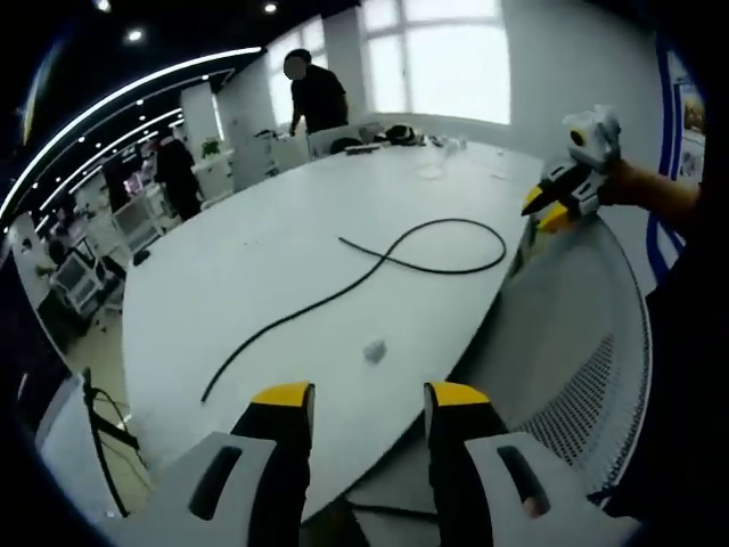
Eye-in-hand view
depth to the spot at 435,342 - 34.8 centimetres
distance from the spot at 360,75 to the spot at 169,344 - 311.1 centimetres
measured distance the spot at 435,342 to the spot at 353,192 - 65.0 centimetres
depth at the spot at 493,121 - 172.1 centimetres
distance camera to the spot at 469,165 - 104.5 centimetres
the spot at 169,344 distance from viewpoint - 36.6 centimetres
